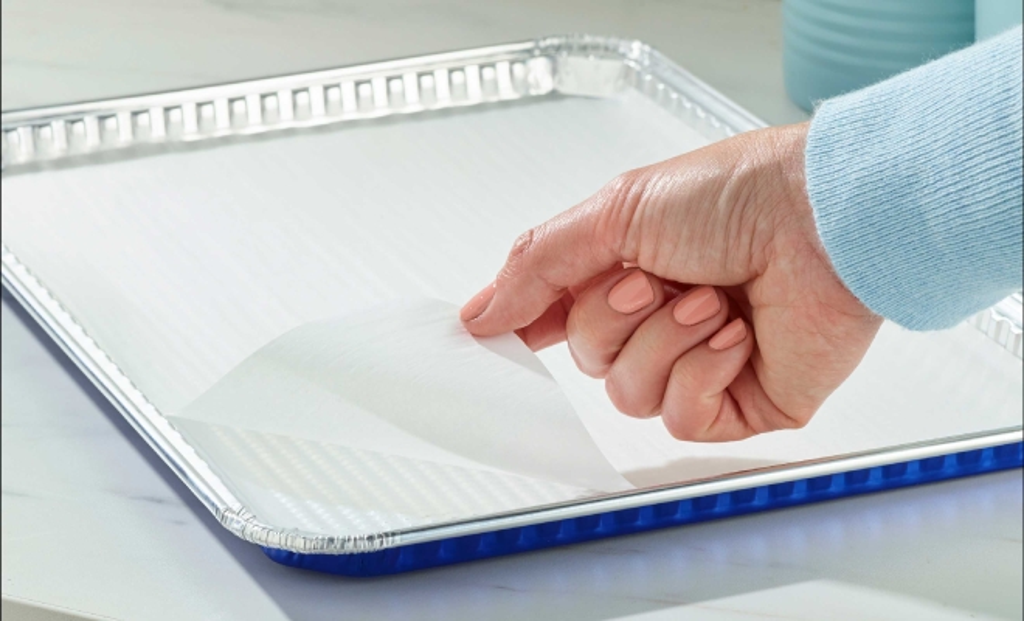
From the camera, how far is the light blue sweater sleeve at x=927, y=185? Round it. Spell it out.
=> twenty-four inches
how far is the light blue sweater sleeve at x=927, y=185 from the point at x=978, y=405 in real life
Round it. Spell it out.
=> six inches
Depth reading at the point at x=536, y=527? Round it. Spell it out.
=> twenty-six inches
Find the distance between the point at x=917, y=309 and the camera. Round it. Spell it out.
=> twenty-six inches
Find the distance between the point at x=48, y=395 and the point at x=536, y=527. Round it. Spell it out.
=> eight inches
